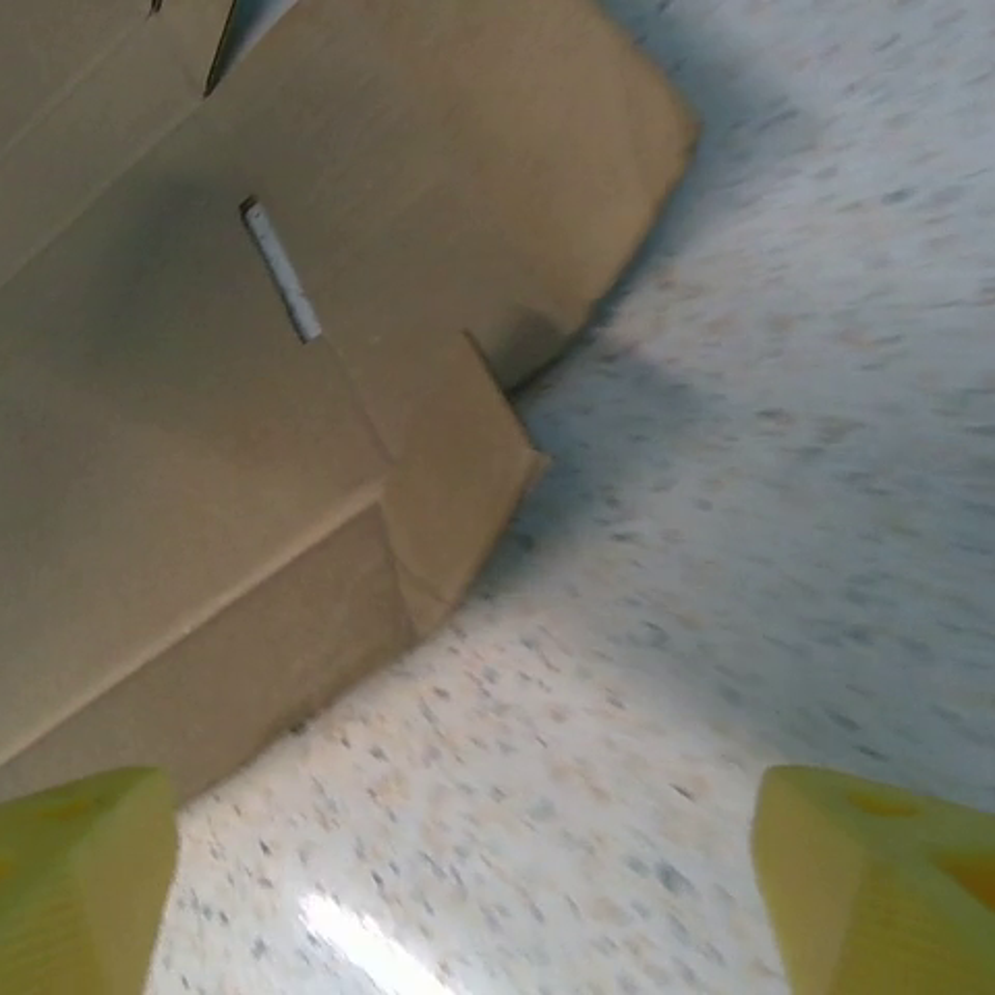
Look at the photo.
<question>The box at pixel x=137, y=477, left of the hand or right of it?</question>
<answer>Left.</answer>
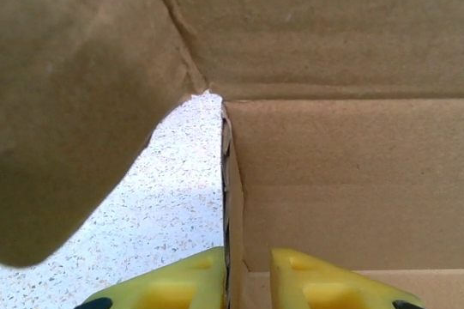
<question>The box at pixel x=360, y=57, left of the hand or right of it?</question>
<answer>Right.</answer>
